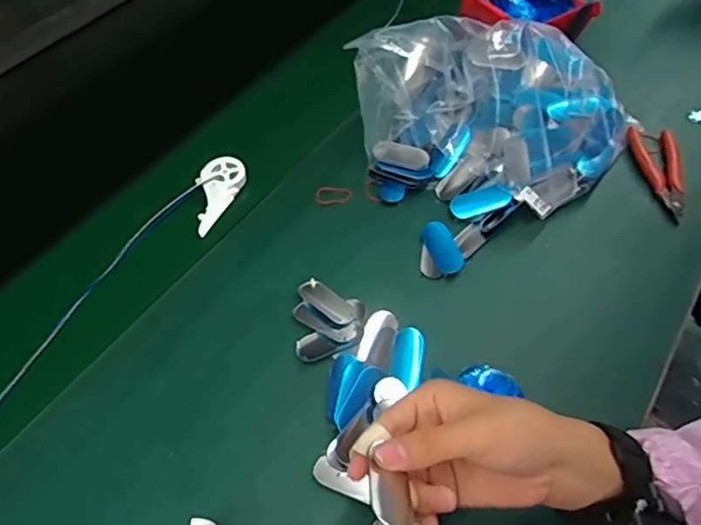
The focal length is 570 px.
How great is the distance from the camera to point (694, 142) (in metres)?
0.612

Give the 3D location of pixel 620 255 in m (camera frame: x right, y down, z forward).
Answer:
(0.255, -0.007, 0.545)

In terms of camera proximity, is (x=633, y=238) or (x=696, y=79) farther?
(x=696, y=79)

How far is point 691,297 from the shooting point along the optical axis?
1.611 feet

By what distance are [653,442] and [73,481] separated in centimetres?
38.6

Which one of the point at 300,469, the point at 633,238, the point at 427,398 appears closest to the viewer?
the point at 427,398

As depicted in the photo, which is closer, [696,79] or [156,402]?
[156,402]

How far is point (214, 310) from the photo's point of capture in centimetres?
48.7

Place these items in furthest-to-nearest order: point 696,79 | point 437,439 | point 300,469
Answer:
point 696,79
point 300,469
point 437,439

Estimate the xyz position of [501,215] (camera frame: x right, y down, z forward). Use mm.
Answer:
(146, -46, 553)

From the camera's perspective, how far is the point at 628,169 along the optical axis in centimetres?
59.4

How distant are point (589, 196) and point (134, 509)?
48.9 centimetres

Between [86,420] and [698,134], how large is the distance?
2.161ft

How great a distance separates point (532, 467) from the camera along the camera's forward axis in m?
0.318

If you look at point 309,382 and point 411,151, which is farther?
point 411,151

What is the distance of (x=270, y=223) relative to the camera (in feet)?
1.823

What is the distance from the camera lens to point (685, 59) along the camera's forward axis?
0.716m

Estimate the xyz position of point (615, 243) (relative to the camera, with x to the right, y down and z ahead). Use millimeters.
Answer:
(255, -19, 554)

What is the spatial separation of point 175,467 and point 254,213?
0.803ft

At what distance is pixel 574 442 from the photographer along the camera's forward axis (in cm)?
33.2

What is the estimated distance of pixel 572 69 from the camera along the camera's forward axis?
549 millimetres

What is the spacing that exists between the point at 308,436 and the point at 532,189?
1.013 feet

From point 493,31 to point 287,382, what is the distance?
37.2cm
